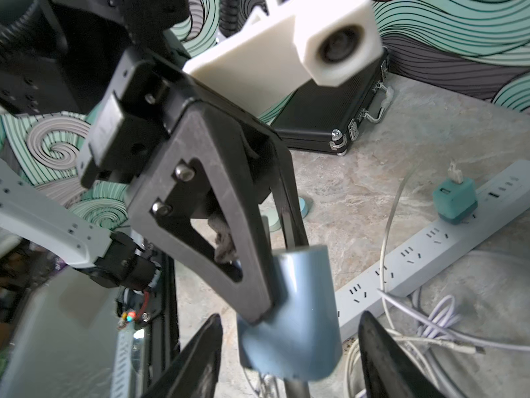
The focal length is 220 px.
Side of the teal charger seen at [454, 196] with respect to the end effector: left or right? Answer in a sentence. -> In the photo, the teal charger seen at [454, 196] is found to the right of the gripper.
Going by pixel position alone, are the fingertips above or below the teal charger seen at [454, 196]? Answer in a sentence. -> In the image, the fingertips are below the teal charger seen at [454, 196].
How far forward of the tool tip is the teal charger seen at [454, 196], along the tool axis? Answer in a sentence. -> Ignoring sideways offset, the teal charger seen at [454, 196] is ahead of the fingertips along the gripper's axis by 18.4 cm.
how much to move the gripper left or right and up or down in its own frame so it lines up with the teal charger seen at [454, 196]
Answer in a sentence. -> In the end effector's frame, pointing the fingers straight at the teal charger seen at [454, 196] calls for a shift of 20.6 cm right and 3.4 cm down.
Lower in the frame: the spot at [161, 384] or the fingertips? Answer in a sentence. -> In the frame, the spot at [161, 384] appears lower than the fingertips.
